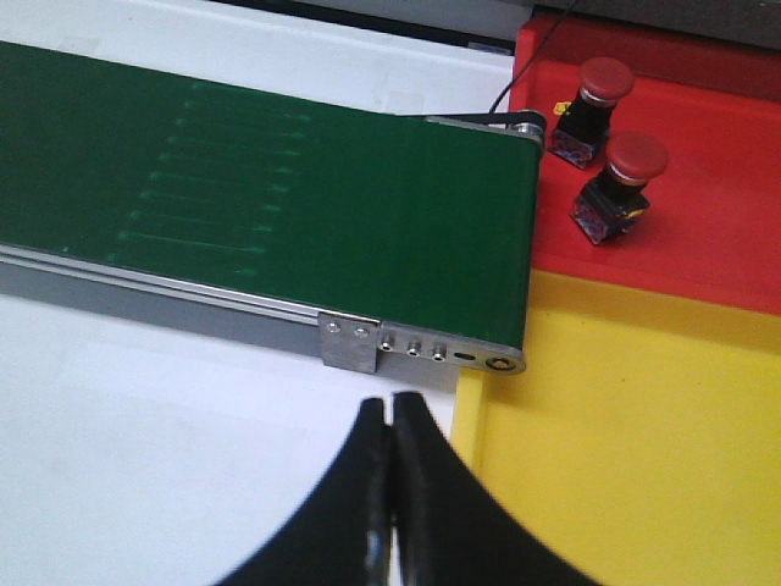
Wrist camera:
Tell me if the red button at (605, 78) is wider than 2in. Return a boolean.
false
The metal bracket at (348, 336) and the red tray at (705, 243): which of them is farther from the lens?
red tray
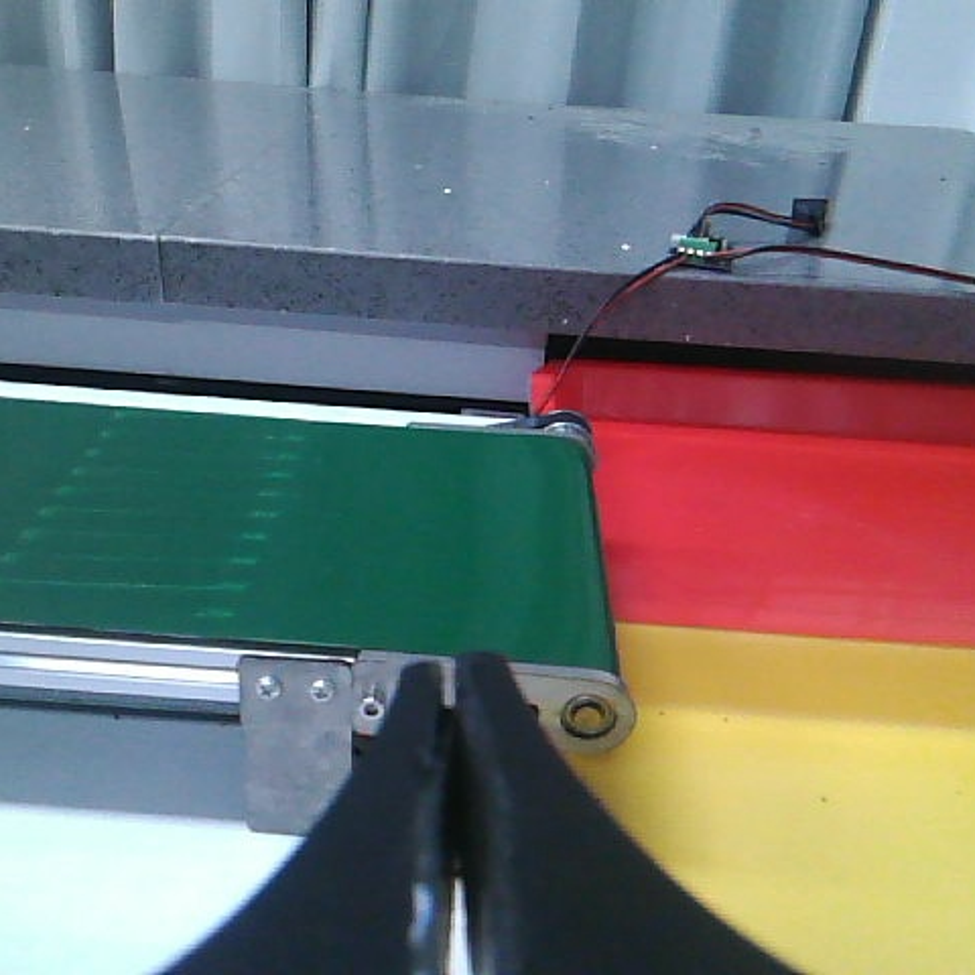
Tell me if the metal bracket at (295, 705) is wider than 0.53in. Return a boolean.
true
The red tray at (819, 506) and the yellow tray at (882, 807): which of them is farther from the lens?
red tray
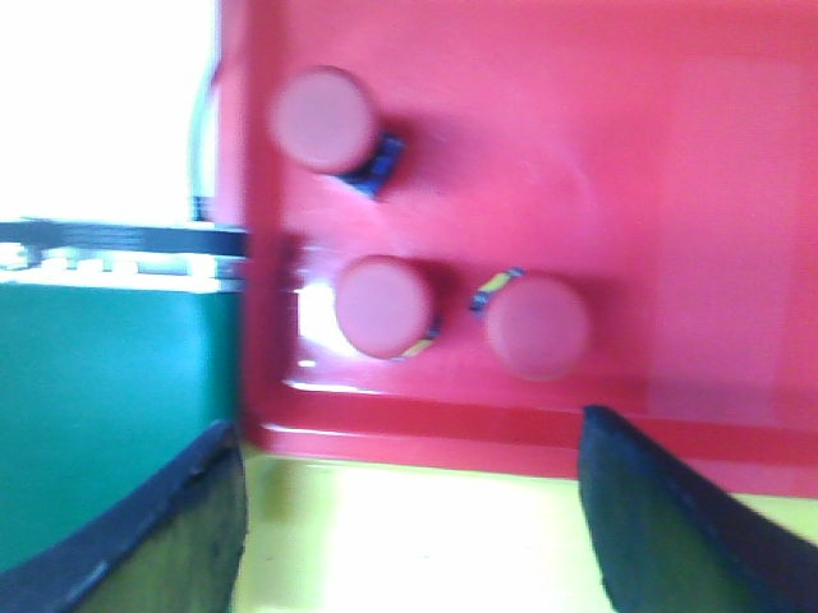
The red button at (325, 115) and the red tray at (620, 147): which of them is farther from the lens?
red tray
